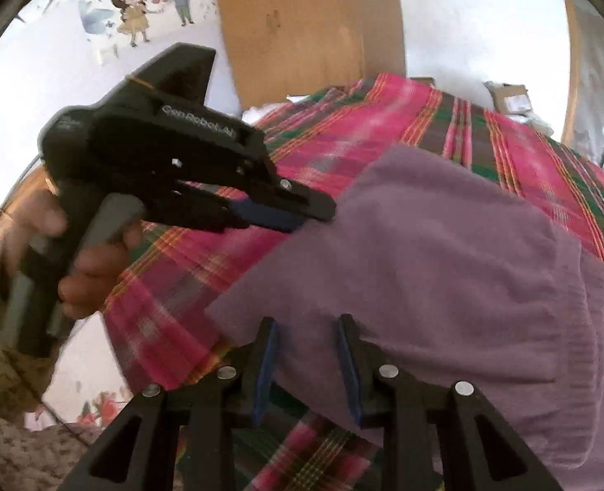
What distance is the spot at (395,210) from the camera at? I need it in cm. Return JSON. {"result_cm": 15.5}
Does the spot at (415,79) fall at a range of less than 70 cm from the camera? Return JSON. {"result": false}
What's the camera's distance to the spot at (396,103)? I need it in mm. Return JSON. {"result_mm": 469}
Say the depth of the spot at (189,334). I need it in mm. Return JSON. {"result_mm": 146}
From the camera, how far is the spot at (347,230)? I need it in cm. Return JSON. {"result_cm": 15.1}
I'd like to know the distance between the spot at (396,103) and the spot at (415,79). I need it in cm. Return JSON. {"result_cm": 99.4}
